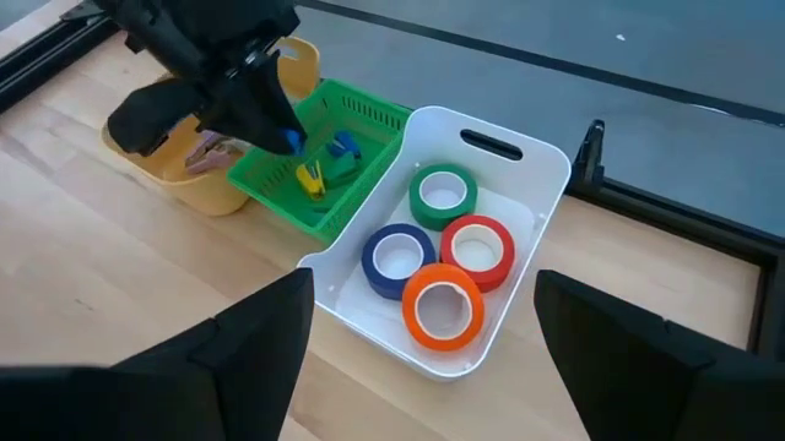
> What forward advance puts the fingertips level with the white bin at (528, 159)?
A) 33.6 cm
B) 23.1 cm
B
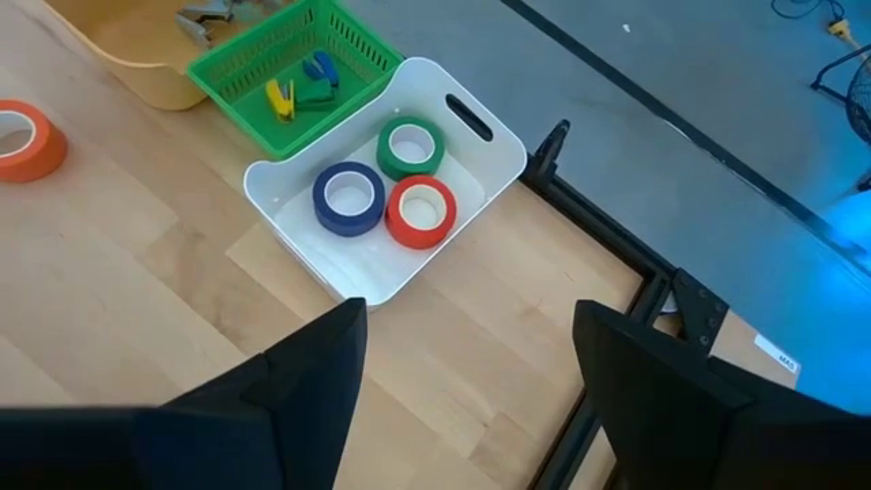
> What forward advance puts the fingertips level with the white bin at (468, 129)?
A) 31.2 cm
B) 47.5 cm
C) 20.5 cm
A
